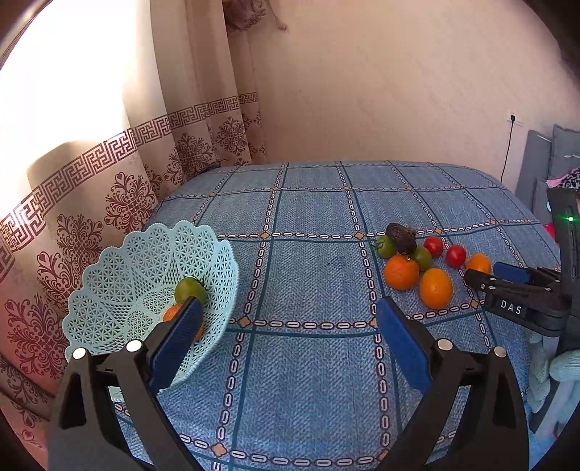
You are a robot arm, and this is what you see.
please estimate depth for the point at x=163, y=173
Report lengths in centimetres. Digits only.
45.3
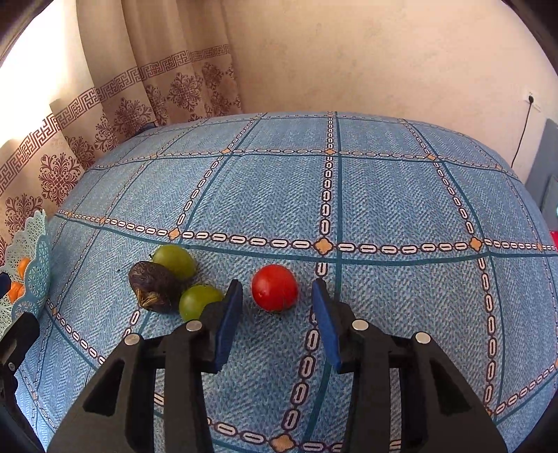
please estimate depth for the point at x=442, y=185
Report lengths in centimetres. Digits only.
16.3
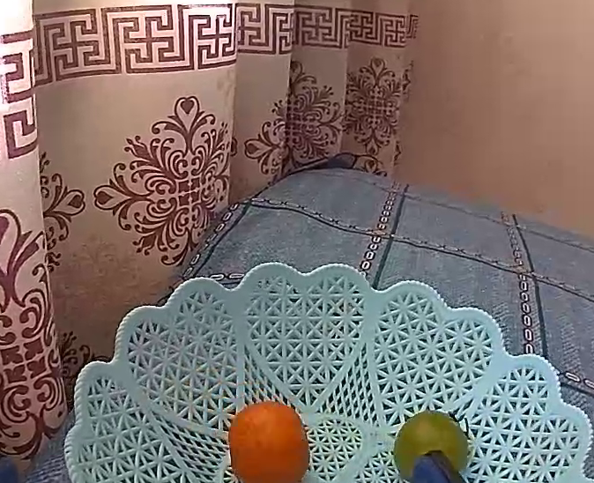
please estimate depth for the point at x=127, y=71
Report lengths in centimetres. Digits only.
35.8
